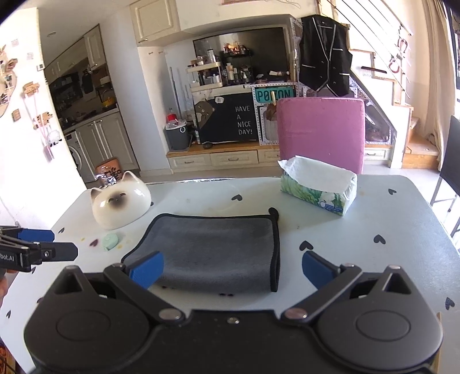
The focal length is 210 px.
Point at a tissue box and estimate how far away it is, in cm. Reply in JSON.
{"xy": [326, 186], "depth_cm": 40.0}
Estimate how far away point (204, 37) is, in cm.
173.3
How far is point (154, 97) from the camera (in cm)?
189.6
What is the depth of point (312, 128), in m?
1.533
